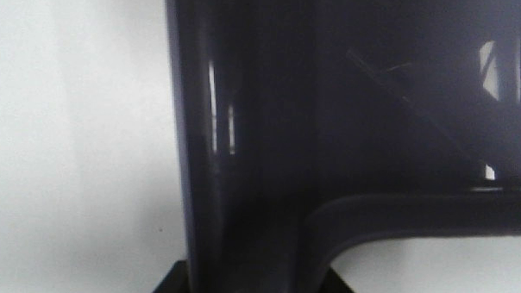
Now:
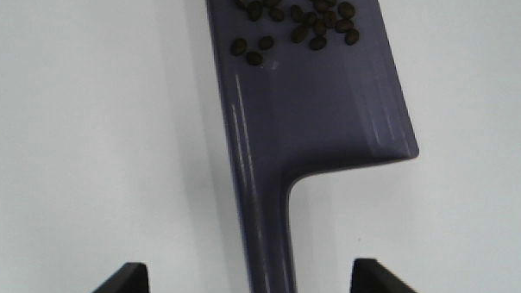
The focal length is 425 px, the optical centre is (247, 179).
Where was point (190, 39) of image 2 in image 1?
out of view
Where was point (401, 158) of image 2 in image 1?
out of view
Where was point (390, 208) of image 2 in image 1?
out of view
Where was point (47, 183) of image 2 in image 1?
out of view
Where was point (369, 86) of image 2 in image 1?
out of view
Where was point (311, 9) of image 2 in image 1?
out of view
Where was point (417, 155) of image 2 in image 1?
out of view
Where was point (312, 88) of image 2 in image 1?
out of view
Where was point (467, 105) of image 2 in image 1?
out of view
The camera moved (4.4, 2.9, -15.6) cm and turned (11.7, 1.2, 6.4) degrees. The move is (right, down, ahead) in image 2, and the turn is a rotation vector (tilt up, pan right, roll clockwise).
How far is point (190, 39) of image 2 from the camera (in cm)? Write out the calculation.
In image 1: out of view, so can't triangulate
Depth ≈ 26.4 cm
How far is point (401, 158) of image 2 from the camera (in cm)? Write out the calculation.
In image 1: out of view, so can't triangulate
Depth ≈ 28.2 cm
